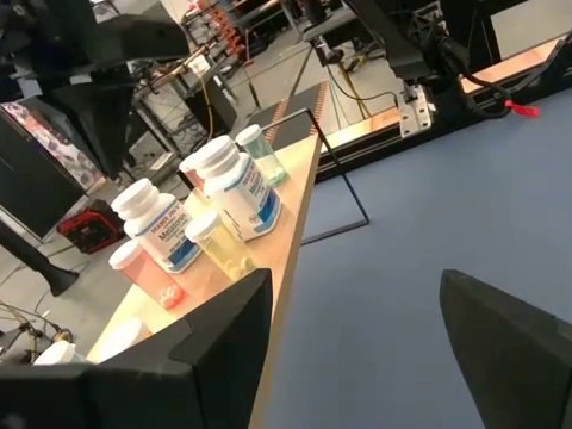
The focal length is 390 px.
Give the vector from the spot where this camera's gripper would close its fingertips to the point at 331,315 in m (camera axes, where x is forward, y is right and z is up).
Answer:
(0.328, 0.032, -0.095)

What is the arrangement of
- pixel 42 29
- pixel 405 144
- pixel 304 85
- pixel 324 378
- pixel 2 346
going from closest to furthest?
1. pixel 42 29
2. pixel 324 378
3. pixel 405 144
4. pixel 2 346
5. pixel 304 85

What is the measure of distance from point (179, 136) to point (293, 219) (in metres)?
4.30

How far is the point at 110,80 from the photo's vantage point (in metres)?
0.30

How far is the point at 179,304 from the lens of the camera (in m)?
0.33

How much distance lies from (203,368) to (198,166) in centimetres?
27.1

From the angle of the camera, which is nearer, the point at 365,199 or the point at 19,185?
the point at 365,199

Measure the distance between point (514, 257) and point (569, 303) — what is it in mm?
70

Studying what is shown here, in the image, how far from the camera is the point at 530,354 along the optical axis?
0.208ft

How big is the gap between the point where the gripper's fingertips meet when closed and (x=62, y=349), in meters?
0.21

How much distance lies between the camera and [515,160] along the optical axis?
457mm

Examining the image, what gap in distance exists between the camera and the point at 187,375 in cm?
5.7

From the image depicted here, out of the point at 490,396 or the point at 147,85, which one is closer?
the point at 490,396

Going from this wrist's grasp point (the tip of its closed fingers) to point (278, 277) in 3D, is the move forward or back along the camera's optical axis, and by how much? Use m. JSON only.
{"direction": "forward", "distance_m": 0.182}

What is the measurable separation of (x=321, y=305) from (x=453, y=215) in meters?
0.19

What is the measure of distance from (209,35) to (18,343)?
365.9 centimetres

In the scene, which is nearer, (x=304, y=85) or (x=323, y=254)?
(x=323, y=254)

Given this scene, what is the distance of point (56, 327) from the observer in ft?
9.55

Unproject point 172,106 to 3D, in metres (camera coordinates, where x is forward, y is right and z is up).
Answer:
(4.410, -1.246, 1.194)

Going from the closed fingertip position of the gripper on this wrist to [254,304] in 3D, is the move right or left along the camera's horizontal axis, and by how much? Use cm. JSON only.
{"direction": "left", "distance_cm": 2.8}

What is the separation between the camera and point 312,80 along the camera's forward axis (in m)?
3.97

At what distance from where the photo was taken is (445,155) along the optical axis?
0.55 meters

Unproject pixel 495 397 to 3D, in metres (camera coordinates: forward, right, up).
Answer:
(0.075, 0.043, -0.038)

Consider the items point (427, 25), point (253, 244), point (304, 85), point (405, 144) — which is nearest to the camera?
point (253, 244)

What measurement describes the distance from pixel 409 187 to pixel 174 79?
13.495 feet

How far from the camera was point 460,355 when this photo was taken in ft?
0.29

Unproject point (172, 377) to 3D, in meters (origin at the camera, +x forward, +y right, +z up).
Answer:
(0.053, -0.015, -0.022)
